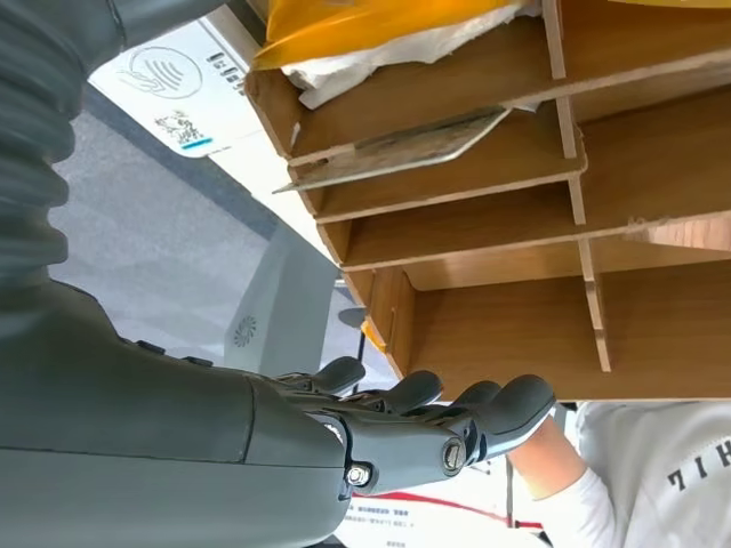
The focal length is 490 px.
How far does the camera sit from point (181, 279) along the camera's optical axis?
2.493 m

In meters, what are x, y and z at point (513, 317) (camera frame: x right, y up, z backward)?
(0.075, -0.022, -0.244)

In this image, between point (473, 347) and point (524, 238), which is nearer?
point (524, 238)

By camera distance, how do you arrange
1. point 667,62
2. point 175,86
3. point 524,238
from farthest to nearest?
point 175,86, point 524,238, point 667,62

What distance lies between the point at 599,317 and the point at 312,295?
1.332 m

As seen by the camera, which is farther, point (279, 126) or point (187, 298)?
point (187, 298)

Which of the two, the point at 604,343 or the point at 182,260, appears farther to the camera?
the point at 182,260

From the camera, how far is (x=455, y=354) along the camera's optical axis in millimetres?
248

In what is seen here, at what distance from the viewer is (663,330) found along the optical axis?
0.210 meters

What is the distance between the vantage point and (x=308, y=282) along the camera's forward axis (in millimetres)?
1493

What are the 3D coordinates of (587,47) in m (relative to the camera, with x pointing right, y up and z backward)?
(0.066, 0.068, -0.142)

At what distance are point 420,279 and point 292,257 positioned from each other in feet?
3.986

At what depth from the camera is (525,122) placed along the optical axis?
0.172m

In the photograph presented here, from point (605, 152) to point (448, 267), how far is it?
0.325 feet

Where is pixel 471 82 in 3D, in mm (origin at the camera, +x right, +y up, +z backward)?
(35, 63, -160)

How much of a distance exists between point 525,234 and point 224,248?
2.061 meters

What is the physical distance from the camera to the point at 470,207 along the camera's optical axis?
0.197 metres

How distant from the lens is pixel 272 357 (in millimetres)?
1338

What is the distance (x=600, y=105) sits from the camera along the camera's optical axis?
0.182 m

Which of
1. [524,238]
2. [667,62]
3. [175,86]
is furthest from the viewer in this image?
[175,86]

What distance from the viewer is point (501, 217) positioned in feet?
0.617

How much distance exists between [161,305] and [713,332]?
2.968m

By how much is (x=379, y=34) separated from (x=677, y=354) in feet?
0.581
